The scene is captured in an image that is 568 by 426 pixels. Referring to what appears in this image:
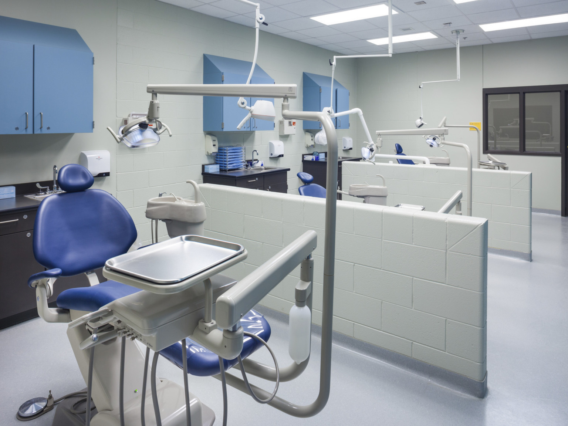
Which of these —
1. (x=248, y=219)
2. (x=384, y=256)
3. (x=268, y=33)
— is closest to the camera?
(x=384, y=256)

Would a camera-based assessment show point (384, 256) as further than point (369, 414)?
Yes

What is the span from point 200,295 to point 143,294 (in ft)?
0.51

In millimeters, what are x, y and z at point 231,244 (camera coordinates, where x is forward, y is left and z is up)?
(1281, 162, -97)

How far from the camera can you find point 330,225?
4.22 feet

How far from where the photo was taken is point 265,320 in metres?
1.69

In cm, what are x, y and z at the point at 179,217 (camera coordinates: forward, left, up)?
(208, 52, -3)

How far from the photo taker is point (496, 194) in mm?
4543

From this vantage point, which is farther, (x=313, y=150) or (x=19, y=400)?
(x=313, y=150)

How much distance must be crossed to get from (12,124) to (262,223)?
6.71 feet

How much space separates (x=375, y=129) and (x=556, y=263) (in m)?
4.75

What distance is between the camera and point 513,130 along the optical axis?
288 inches

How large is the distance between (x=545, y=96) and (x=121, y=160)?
6.77m

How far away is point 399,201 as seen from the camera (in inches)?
201

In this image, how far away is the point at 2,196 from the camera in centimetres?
329

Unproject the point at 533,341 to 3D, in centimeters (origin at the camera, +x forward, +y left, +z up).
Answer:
(283, -171, -88)

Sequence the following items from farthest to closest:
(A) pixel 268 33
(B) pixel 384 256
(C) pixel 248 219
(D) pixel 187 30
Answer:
(A) pixel 268 33
(D) pixel 187 30
(C) pixel 248 219
(B) pixel 384 256

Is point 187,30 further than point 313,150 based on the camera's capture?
No

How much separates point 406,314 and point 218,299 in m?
1.82

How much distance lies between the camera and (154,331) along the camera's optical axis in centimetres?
105

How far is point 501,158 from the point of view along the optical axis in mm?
7266

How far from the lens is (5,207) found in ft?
9.79

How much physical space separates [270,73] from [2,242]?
434cm
